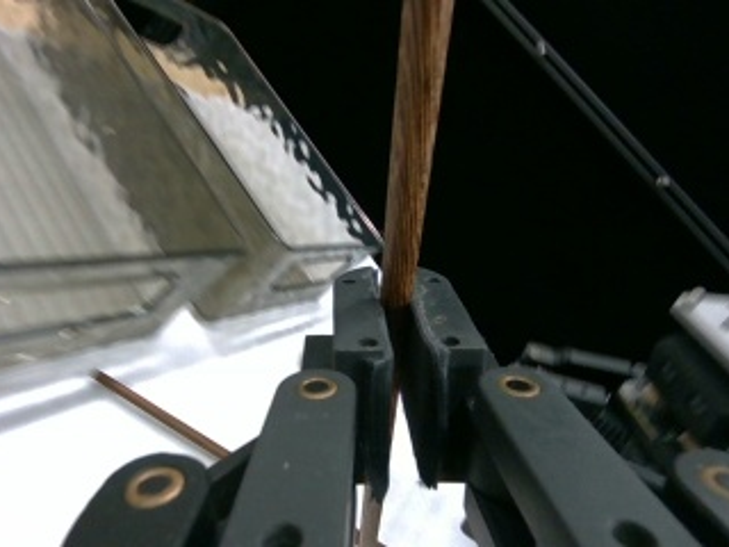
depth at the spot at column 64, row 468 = 189 mm
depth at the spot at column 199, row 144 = 287 mm
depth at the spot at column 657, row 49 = 986 mm
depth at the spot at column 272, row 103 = 440 mm
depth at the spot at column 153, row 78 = 294 mm
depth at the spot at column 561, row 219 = 1089 mm
